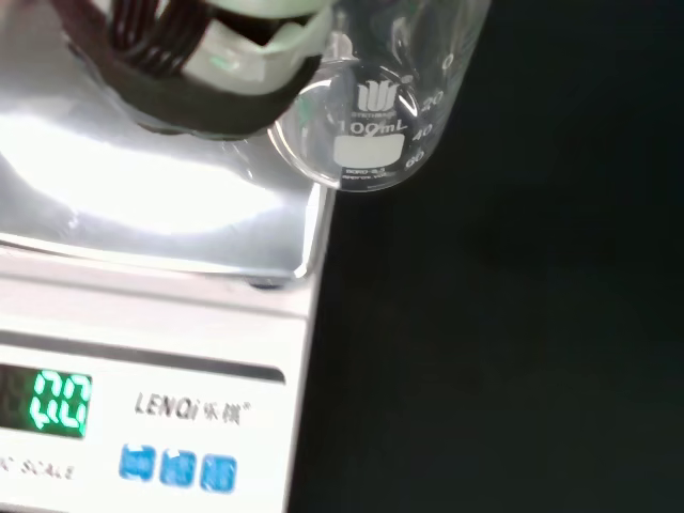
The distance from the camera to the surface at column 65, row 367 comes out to 10 inches.
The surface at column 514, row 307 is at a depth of 12 inches.
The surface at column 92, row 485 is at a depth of 10 inches.
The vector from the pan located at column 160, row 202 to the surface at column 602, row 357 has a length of 8 inches.
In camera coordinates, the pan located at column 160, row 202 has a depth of 11 inches.
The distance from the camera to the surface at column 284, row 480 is 10 inches.
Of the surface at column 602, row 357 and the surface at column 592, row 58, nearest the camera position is the surface at column 602, row 357.
